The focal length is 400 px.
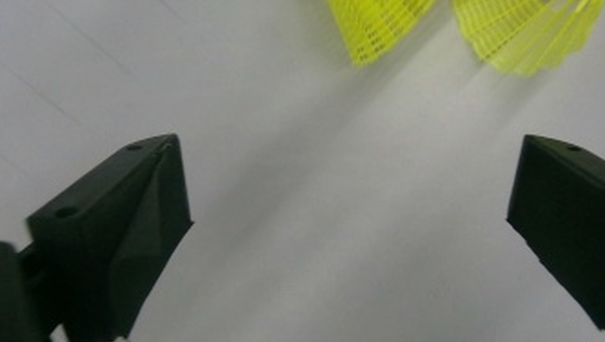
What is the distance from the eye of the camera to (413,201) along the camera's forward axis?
186 millimetres

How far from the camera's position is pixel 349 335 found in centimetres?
19.3

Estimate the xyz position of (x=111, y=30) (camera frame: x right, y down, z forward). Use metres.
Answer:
(-0.077, -0.057, 0.167)

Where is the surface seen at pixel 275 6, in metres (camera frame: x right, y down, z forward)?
(-0.011, -0.069, 0.169)

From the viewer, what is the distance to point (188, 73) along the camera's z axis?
0.171 metres

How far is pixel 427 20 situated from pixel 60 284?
0.167m

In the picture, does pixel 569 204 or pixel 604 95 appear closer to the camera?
pixel 569 204

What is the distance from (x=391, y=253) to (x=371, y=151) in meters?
0.051

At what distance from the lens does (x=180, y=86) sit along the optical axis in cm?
17.2

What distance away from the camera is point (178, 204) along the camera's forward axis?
3.94 inches

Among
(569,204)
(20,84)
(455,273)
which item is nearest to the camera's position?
(569,204)

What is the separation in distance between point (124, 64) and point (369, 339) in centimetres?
16.9

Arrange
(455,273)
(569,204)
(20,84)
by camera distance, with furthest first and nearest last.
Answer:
(455,273), (20,84), (569,204)

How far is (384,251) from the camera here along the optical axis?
188mm

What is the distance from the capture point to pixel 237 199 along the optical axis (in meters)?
0.180

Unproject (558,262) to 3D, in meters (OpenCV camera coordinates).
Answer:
(0.056, 0.020, 0.081)

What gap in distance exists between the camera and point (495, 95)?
0.181 meters

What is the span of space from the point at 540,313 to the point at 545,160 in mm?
157

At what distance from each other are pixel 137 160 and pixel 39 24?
0.121m

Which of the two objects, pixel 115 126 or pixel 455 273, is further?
pixel 455 273

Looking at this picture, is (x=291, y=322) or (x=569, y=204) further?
(x=291, y=322)

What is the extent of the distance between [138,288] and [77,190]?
0.022m

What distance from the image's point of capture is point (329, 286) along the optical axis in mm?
189
